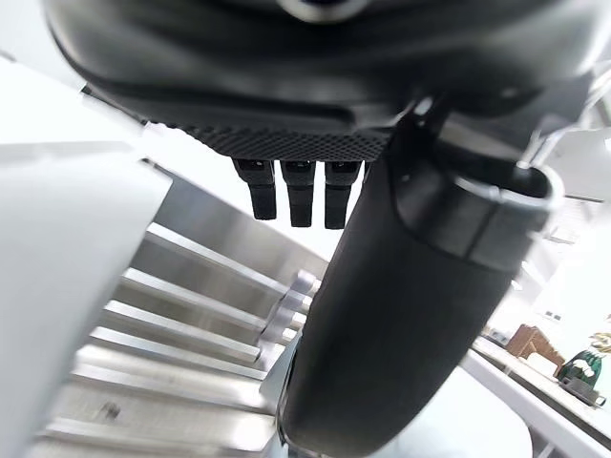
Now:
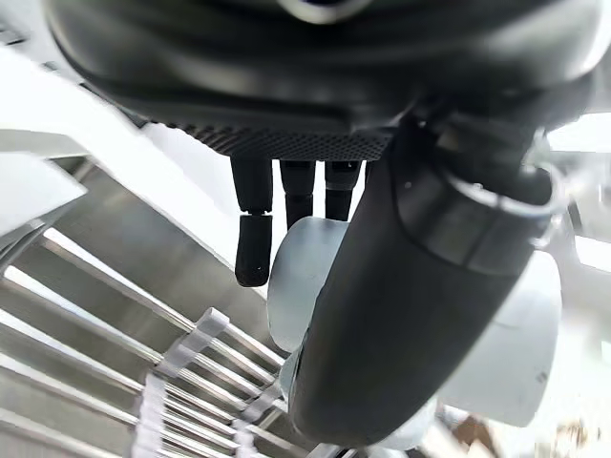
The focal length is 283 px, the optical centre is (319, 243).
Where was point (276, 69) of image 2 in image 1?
on the gripper
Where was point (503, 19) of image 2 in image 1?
on the gripper
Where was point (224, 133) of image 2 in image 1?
on the gripper
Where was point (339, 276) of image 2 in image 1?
on the gripper
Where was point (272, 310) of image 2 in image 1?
hidden
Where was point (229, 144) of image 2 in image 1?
on the gripper
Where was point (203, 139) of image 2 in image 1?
on the gripper
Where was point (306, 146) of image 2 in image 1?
on the gripper
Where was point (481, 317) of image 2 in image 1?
on the gripper
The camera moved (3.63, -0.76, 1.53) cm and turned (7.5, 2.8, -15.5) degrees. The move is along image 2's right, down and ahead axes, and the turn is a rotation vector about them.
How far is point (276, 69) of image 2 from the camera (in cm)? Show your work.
In image 1: it moves with the camera, so can't triangulate
Estimated depth: about 4.2 cm
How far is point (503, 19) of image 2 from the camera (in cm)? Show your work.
In image 1: it moves with the camera, so can't triangulate
Estimated depth: about 3.6 cm
